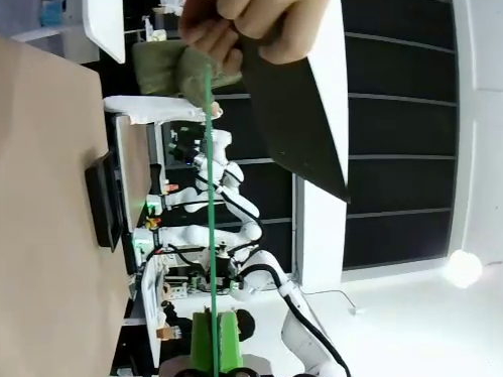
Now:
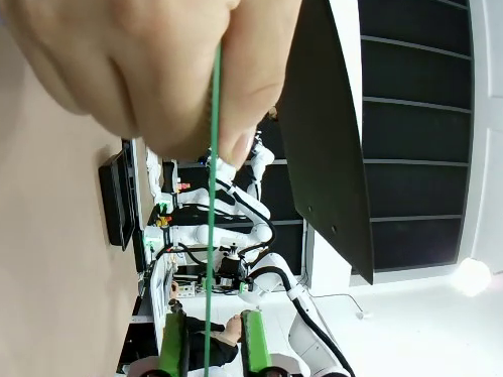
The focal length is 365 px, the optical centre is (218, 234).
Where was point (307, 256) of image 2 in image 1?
[298, 254]
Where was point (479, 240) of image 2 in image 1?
[468, 232]
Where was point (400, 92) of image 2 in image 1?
[385, 87]
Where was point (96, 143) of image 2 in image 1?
[81, 144]
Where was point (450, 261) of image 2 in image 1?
[440, 254]
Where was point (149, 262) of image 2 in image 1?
[140, 264]
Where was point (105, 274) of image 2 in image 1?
[95, 277]
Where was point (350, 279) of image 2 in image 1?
[341, 275]
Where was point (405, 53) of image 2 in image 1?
[389, 49]
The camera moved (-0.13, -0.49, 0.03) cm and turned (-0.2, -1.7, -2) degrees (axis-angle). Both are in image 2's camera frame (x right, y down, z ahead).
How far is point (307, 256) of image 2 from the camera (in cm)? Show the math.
Match in image 1: (298, 254)
Lens distortion: small
Without the rotation = (298, 254) rotated by (0.2, 1.7, 2) degrees = (309, 256)
Shift in x = 309 - 307 = 2 px, too small to triangulate
Depth by eye: about 527.8 cm
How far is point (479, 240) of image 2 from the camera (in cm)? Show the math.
Match in image 1: (468, 232)
Lens distortion: too large to triangulate
Depth by eye: about 478.5 cm
